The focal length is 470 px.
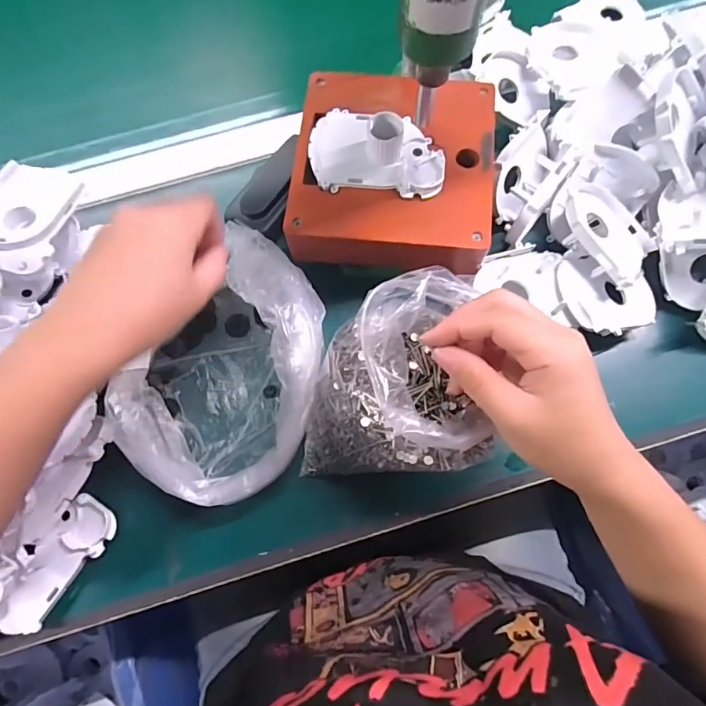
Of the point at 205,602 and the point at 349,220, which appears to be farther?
the point at 205,602

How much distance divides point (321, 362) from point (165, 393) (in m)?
0.145

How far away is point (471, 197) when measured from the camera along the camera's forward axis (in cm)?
34.6

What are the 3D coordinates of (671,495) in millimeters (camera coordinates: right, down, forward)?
(179, 80, 266)

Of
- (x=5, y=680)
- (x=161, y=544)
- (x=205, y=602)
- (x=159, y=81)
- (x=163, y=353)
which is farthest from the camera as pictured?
(x=159, y=81)

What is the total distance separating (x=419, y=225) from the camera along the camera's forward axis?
346 millimetres

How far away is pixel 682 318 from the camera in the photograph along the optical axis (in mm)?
383

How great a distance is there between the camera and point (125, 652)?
1.579 ft

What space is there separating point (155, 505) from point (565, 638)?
0.281 metres

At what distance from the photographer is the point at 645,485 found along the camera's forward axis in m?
0.256

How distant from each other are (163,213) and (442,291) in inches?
6.36

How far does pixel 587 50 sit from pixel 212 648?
673 mm

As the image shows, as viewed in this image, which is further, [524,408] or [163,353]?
[163,353]

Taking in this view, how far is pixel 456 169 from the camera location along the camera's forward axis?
0.356 metres

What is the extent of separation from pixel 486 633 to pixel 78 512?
293mm

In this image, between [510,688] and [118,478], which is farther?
[118,478]

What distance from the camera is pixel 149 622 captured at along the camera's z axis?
1.638 ft

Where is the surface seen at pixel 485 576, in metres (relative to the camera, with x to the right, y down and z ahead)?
(0.091, 0.154, 0.326)

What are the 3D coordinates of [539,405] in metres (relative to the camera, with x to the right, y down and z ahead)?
(0.094, 0.027, 0.238)

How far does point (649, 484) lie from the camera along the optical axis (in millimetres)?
259

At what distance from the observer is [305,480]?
1.201ft

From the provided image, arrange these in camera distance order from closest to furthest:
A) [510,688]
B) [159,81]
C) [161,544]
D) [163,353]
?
[510,688], [161,544], [163,353], [159,81]

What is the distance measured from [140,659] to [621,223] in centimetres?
61.3
